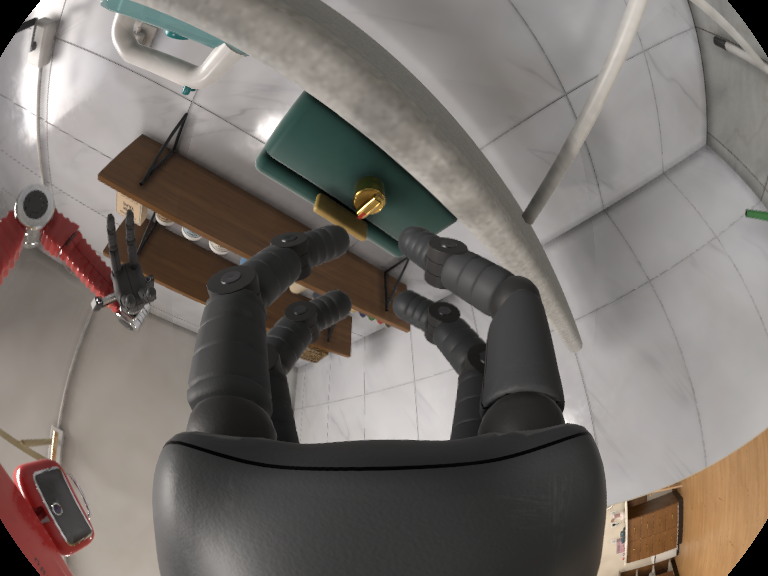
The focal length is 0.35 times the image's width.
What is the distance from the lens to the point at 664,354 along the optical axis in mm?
409

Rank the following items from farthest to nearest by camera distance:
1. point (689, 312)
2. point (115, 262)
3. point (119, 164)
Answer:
1. point (689, 312)
2. point (119, 164)
3. point (115, 262)

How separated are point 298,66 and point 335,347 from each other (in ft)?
3.344

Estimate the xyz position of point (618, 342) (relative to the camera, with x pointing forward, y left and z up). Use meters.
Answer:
(0.528, -0.637, -0.148)

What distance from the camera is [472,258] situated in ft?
0.309

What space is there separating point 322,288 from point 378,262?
0.262 metres

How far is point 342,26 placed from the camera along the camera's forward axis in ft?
0.423

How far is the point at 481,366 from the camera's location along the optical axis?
98 millimetres

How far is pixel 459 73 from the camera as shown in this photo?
0.409 meters

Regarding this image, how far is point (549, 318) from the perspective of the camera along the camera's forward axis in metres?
0.278

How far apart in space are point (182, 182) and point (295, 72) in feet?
2.017

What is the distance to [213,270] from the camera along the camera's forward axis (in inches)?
30.87

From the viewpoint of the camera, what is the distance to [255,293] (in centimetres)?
7.8

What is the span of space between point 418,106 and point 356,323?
3.809 feet

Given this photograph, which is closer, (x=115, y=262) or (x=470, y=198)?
(x=470, y=198)

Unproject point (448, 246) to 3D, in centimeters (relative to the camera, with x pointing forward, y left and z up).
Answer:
(10.1, -2.5, 1.6)

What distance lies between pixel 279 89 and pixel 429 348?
97.0cm

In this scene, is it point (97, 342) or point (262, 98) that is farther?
point (97, 342)

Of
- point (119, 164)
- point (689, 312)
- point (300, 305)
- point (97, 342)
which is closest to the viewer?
point (300, 305)

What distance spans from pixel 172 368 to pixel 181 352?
0.372 ft

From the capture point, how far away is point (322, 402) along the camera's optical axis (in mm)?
1396

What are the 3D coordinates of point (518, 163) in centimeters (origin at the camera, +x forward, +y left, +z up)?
(58.0, -34.3, 31.7)

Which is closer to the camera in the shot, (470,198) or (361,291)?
(470,198)
